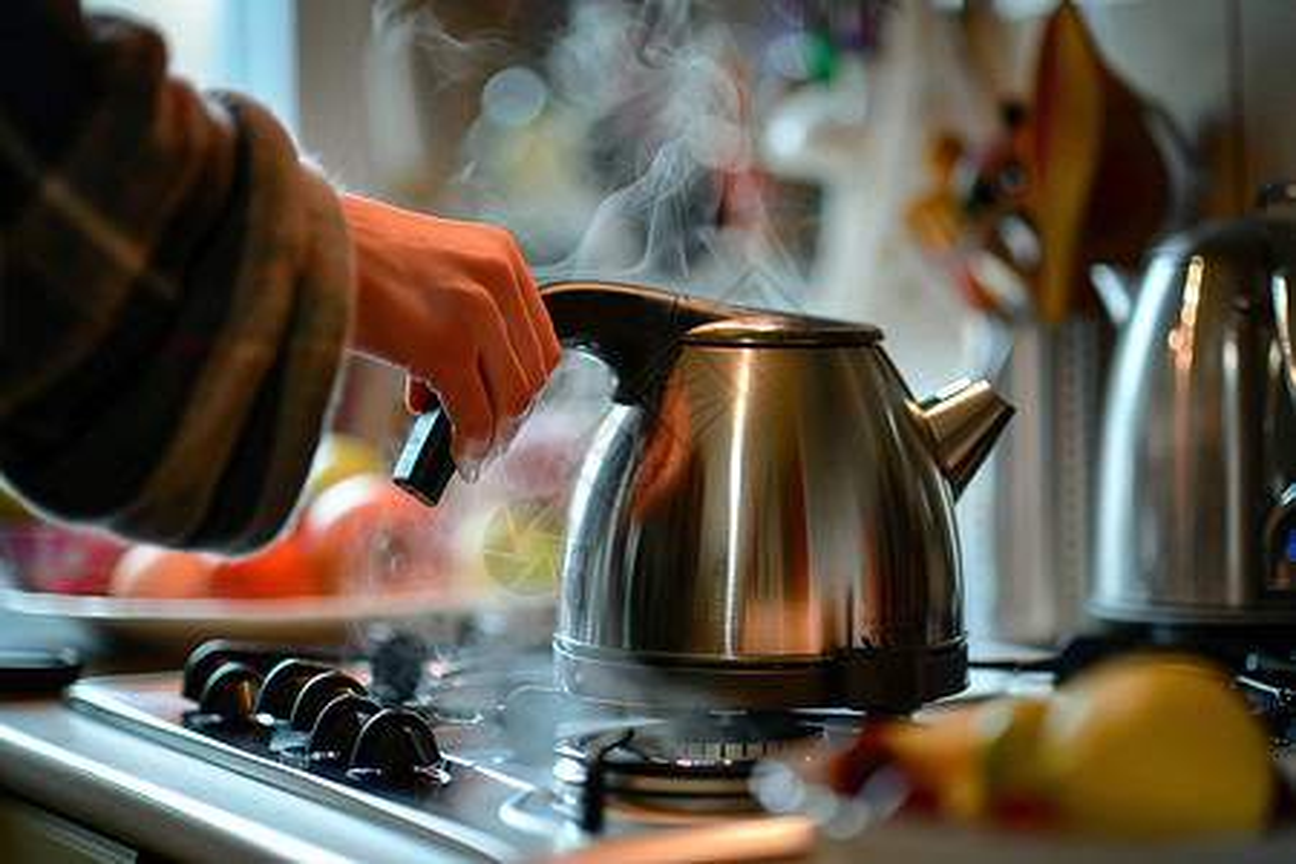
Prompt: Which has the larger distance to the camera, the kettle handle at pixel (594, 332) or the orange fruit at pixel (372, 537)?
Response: It would be the orange fruit.

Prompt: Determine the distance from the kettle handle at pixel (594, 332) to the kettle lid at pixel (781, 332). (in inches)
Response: 3.1 inches or so.

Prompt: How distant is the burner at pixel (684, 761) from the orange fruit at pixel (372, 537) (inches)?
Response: Straight line: 21.3 inches.

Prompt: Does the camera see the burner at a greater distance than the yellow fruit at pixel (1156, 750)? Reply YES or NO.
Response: YES

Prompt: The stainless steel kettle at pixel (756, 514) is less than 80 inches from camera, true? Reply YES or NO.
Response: YES

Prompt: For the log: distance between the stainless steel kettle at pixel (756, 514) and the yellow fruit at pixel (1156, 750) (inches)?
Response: roughly 13.5 inches

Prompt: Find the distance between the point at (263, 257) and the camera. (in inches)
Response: It's roughly 36.1 inches from the lens.

